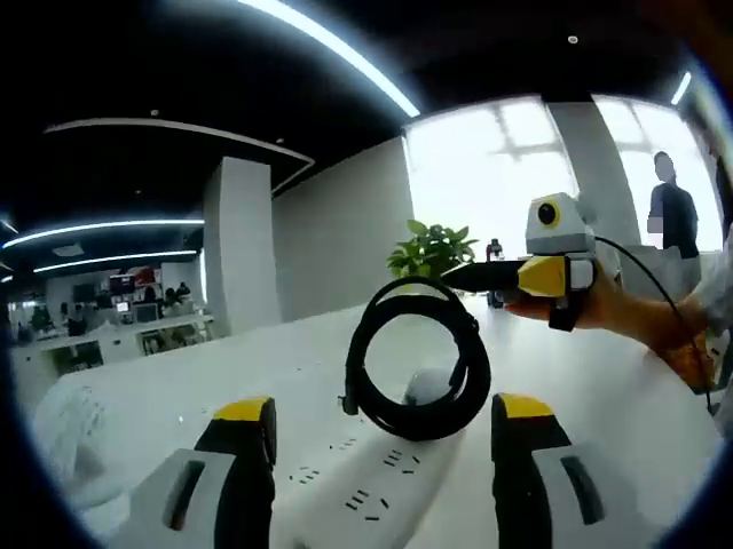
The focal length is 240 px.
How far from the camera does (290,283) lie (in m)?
3.63

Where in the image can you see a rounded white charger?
(426, 388)

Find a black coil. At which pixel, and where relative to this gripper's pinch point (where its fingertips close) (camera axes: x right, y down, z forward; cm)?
(416,360), offset (7.0, 7.8, 28.9)

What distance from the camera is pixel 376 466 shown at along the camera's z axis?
0.439 feet

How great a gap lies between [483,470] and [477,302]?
3.007ft

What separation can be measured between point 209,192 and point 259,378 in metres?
3.33

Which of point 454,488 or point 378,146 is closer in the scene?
point 454,488

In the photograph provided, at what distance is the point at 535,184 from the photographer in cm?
176.0

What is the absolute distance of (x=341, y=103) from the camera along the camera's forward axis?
2025 mm

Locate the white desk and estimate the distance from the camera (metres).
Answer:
(183, 396), 0.288 metres

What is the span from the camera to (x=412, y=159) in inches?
94.58

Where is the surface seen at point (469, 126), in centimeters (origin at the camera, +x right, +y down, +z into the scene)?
(95.2, -169.8, 200.5)

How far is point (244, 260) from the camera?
2641 millimetres

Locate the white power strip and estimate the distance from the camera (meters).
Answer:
(367, 486), 0.114 meters

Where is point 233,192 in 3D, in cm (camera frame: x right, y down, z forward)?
(-179.7, -118.7, 246.0)

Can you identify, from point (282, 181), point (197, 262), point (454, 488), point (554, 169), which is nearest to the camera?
point (454, 488)

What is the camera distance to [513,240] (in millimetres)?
1946

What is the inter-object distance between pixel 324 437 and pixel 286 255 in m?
3.77

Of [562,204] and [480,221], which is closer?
[562,204]

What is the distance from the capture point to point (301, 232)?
3.40 metres

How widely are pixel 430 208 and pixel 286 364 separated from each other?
226.5 centimetres
